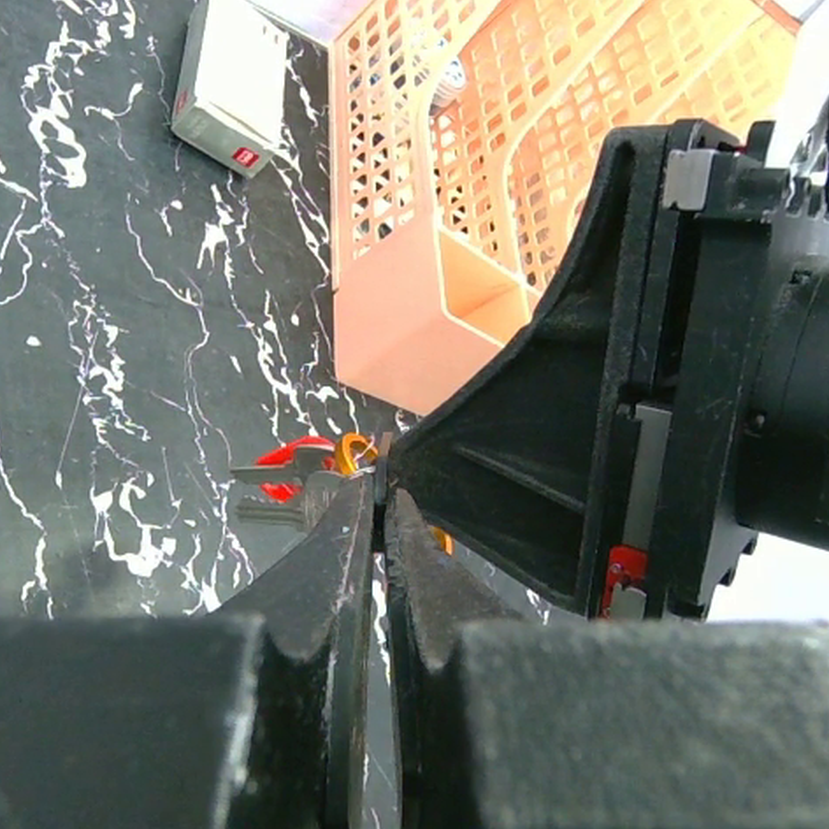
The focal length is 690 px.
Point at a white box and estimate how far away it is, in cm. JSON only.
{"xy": [232, 71], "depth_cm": 39.6}
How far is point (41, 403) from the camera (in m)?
0.281
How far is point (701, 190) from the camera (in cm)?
10.9
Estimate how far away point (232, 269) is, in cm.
38.7
